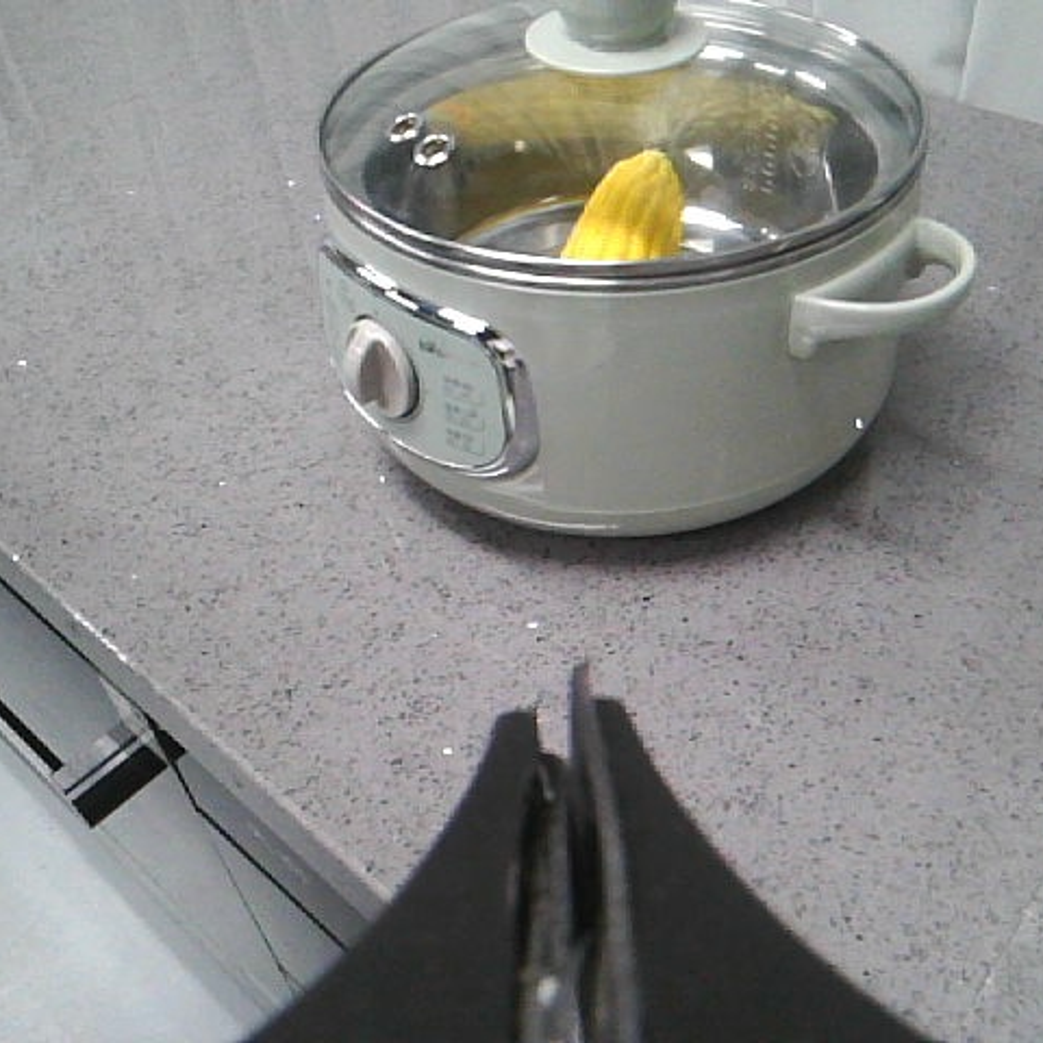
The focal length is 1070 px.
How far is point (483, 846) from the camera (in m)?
0.085
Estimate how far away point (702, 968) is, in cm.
6.8
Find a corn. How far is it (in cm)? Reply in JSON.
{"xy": [629, 222], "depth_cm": 46.1}
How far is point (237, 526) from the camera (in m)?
0.465
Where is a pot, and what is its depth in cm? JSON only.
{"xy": [663, 392], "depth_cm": 36.8}
